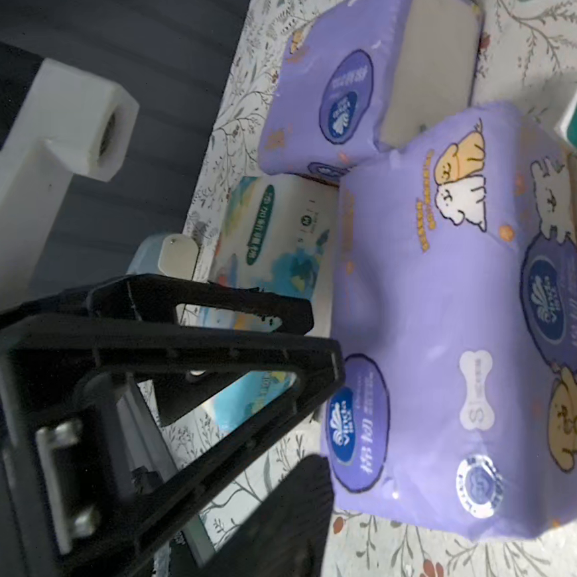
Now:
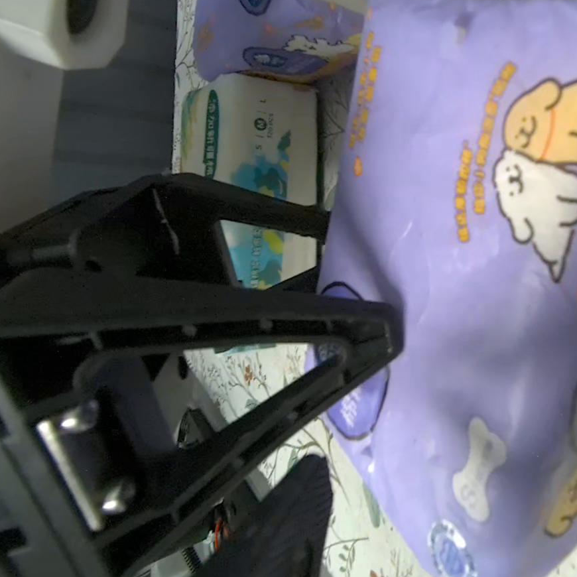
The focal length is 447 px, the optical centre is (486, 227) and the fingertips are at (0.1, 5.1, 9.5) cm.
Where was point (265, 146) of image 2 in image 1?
[306, 240]
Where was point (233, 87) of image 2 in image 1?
[290, 185]
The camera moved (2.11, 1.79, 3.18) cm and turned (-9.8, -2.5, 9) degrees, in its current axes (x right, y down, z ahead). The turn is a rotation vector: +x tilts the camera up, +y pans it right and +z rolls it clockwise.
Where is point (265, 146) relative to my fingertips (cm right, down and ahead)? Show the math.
Match in image 1: (306, 240)
Lens distortion: small
Corrected for the turn = (306, 240) rotated by (9.8, 2.5, -9) degrees = (326, 190)
Parallax in x = 326 - 265 = 61 px
Pixels from centre = 326 - 486 = -160 px
Depth = (focal length * move right - pixels from centre * move ahead) / parallax = (447 * 2.11 - (-160) * 3.18) / 61 = (943.17 - (-508.8)) / 61 = 1451.97 / 61 = 23.8 cm
Right of the camera ≈ -11.7 cm
Down from the camera ≈ -4.0 cm
Offset = (right, down, depth) - fingertips = (-11.7, -4.0, 23.8) - (0.1, 5.1, 9.5) = (-11.8, -9.1, 14.3) cm
If I closed now, would that point be between the fingertips? no
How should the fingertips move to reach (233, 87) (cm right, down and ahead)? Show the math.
Match in image 1: (290, 185)
Lens distortion: small
Corrected for the turn = (290, 185) rotated by (9.8, 2.5, -9) degrees = (298, 138)
Parallax in x = 298 - 233 = 65 px
Pixels from centre = 298 - 486 = -188 px
Depth = (focal length * move right - pixels from centre * move ahead) / parallax = (447 * 2.11 - (-188) * 3.18) / 65 = (943.17 - (-597.84)) / 65 = 1541.01 / 65 = 23.7 cm
Right of the camera ≈ -13.4 cm
Down from the camera ≈ -6.9 cm
Offset = (right, down, depth) - fingertips = (-13.4, -6.9, 23.7) - (0.1, 5.1, 9.5) = (-13.5, -12.0, 14.2) cm
If I closed now, would that point be between the fingertips? no
